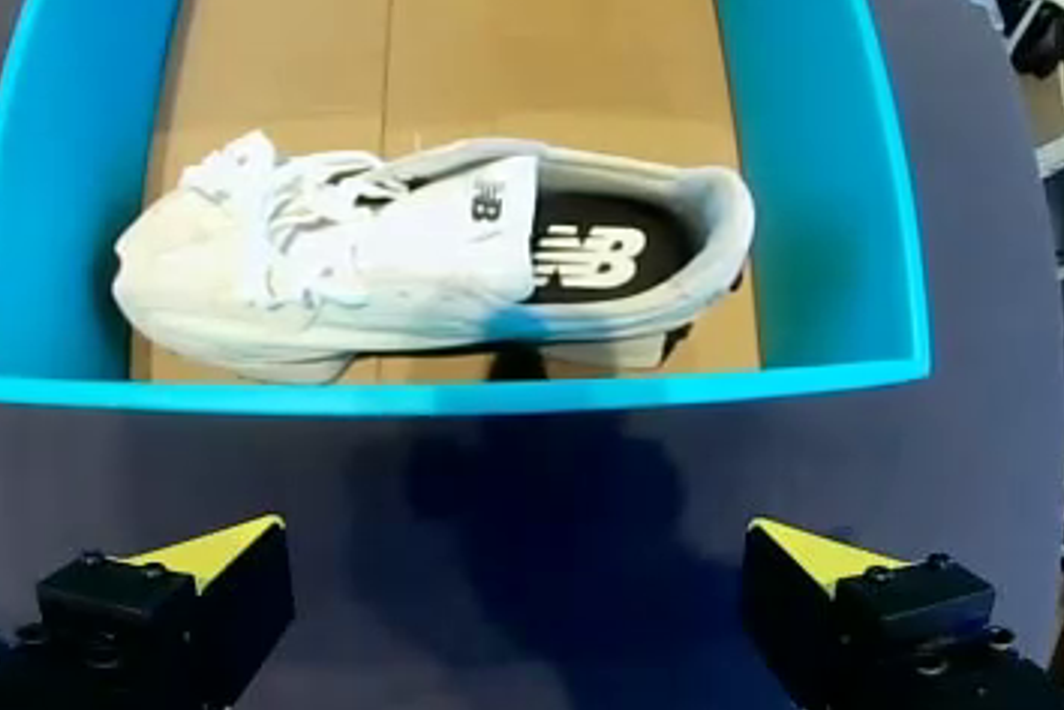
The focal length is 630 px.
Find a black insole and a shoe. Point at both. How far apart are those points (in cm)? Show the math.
Black insole: at (602, 251), depth ≈ 28.8 cm
Shoe: at (281, 269), depth ≈ 23.5 cm
Gap across the image ≈ 13.1 cm
Depth gap = 28.8 - 23.5 = 5.3 cm
Distance = sqrt(gap across the image^2 + depth gap^2) = sqrt(13.1^2 + 5.3^2) = 14.1 cm
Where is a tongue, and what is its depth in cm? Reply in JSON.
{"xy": [455, 230], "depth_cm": 21.7}
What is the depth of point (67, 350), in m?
0.24
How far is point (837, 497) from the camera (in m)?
0.34
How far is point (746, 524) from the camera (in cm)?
33.0
